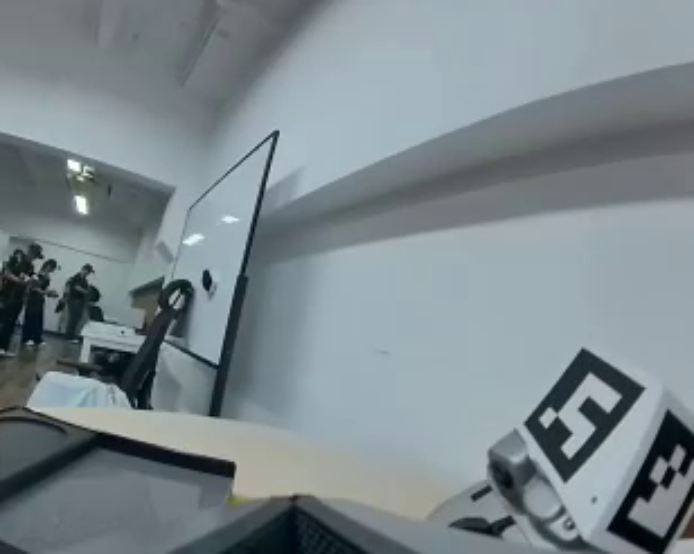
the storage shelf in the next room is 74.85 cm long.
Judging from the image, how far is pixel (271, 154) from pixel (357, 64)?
Around 0.47 m, point to point.
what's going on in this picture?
it's a tilted view over a table in a white-walled room, with a black-and-white marker block on the right, a whiteboard and office chair behind, and a few people standing in the background on the left.
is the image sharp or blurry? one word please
blurry
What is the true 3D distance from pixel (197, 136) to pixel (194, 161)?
Looks like 0.25 m.
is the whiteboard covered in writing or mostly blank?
mostly blank
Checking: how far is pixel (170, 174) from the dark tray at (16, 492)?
About 3.09 m.
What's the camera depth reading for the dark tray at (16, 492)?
About 0.13 m.
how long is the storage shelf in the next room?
74.85 cm
